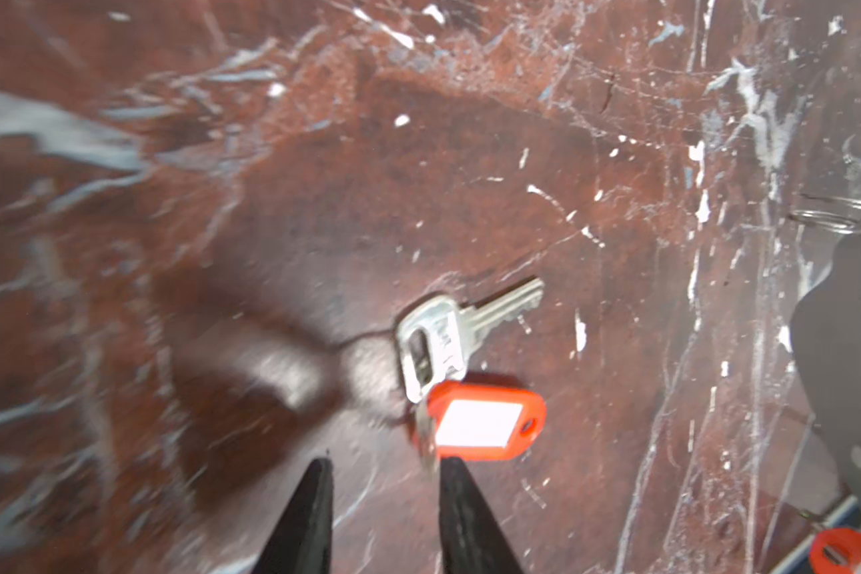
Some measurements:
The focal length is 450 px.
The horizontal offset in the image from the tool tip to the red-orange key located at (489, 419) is 1.2 inches right.
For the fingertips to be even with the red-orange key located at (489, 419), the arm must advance 1.2 inches.
